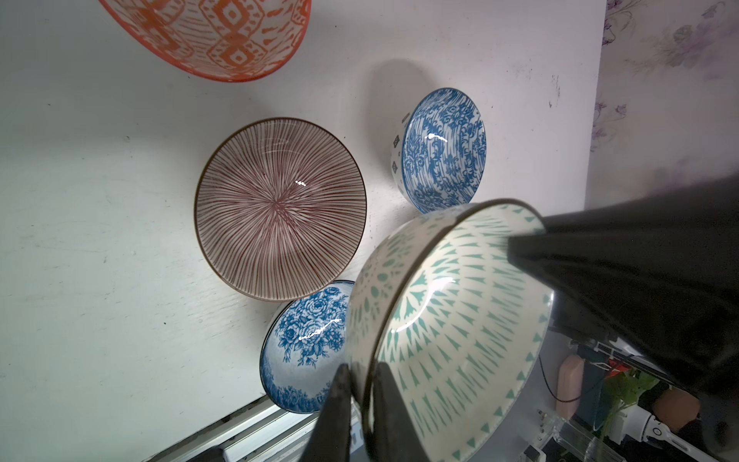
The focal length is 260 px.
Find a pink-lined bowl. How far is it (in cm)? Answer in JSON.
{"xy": [280, 208], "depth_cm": 21.3}
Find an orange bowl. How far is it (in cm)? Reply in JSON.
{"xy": [223, 36], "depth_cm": 18.7}
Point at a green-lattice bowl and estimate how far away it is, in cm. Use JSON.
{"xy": [460, 319], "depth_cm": 15.7}
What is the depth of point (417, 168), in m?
0.302
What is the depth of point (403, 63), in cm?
27.7
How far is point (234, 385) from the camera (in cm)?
25.0
